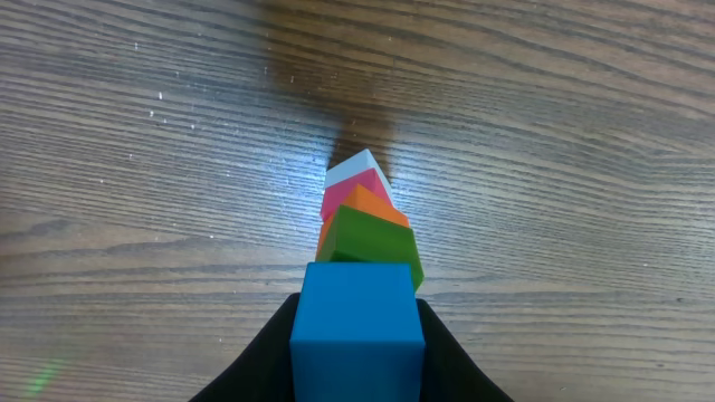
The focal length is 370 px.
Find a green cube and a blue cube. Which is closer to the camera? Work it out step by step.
Green cube: at (365, 239), depth: about 11.1 cm
Blue cube: at (355, 338), depth: about 7.7 cm
Comparison: 7.7 < 11.1
Closer to the camera: blue cube
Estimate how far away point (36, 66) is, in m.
0.173
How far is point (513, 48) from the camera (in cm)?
17.0
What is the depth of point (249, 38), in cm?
16.8
